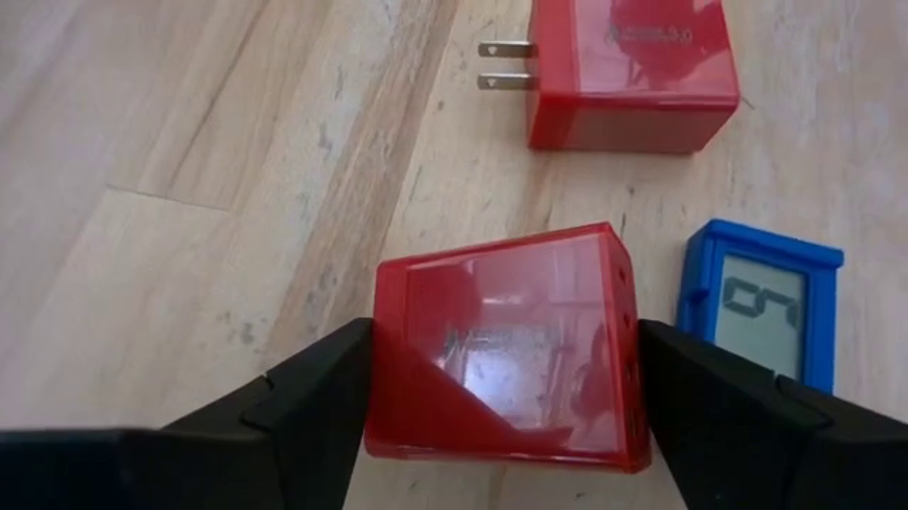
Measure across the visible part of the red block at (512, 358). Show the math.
Actual size ≈ 4.3 cm
Edge pixels: (507, 459), (520, 239)
Apparent size = √((520 − 507)² + (459 − 239)²) = 220 px
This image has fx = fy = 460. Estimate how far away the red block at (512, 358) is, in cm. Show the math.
Distance from the camera = focal length × actual size / apparent size = 460 × 4.3 / 220 = 9.0 cm
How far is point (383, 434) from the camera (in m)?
0.095
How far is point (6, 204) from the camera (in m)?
0.142
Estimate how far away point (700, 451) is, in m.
0.078
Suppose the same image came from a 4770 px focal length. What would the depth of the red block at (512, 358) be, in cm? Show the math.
Distance from the camera = focal length × actual size / apparent size = 4770 × 4.3 / 220 = 93.2 cm
